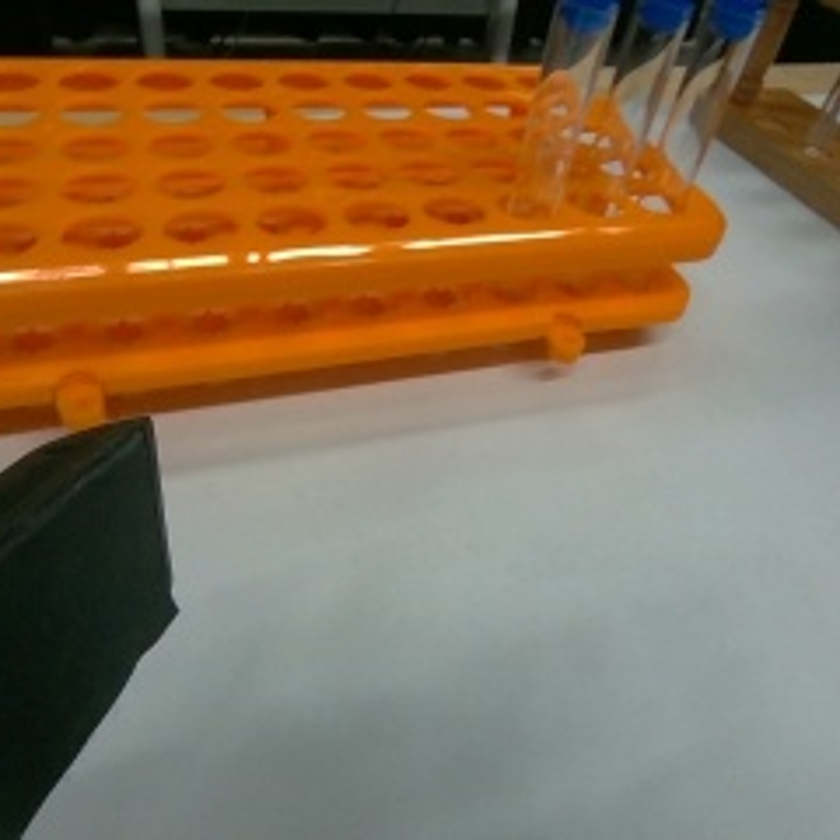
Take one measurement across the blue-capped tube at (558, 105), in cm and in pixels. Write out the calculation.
Real span ≈ 1.4 cm
Opposite edges: (532, 98), (586, 114)
Span in the image = √((586 − 532)² + (114 − 98)²) = 56 px
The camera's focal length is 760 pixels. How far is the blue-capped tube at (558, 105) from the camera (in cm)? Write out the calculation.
Distance = focal length × real span / span in the image = 760 × 1.4 / 56 = 19.0 cm
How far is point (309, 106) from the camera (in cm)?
25.0
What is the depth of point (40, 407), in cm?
20.4
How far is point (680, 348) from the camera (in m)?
0.26
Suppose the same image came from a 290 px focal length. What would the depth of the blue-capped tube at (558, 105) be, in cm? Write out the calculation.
Distance = focal length × real span / span in the image = 290 × 1.4 / 56 = 7.2 cm
